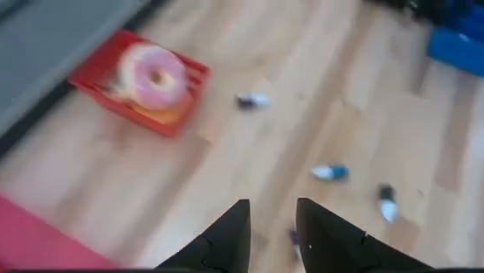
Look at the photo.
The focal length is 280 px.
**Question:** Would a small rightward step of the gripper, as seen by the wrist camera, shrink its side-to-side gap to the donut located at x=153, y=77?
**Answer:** no

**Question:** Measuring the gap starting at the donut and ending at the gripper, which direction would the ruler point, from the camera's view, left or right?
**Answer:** right

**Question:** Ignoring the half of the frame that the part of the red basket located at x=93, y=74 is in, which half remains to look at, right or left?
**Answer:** right

